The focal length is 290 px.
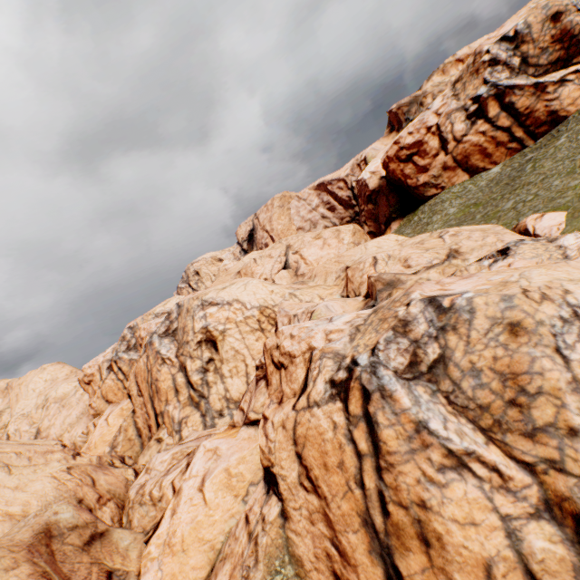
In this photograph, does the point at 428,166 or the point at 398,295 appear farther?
the point at 428,166

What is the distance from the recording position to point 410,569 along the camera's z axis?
7039 mm

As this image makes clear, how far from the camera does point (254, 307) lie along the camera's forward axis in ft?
90.3

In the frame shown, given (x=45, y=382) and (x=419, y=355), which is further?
(x=45, y=382)

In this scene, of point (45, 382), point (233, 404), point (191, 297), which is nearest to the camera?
point (233, 404)

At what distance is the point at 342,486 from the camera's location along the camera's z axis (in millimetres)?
8820

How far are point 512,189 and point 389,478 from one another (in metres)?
32.0

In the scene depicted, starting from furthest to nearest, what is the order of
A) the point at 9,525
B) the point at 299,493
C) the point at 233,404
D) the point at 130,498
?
the point at 233,404, the point at 130,498, the point at 9,525, the point at 299,493

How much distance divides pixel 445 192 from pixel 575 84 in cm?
1573

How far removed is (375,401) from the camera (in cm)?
812

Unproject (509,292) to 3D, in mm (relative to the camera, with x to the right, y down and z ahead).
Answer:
(5897, 61, 7781)

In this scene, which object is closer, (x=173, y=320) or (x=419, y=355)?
(x=419, y=355)

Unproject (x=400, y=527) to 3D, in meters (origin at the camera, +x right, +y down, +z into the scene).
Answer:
(2.77, 5.98, 7.29)

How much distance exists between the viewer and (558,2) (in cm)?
3200

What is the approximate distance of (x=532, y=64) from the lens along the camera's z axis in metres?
34.5

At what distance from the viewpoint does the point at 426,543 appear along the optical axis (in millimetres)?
6781

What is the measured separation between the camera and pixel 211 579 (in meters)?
11.2

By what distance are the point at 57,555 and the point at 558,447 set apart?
17.4m

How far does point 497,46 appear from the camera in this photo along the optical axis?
118ft

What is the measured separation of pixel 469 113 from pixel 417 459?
4525cm

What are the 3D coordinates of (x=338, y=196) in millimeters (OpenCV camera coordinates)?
(11808, -22843, 70625)

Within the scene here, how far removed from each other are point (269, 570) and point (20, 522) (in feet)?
34.7

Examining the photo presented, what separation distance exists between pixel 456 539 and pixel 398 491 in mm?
1408
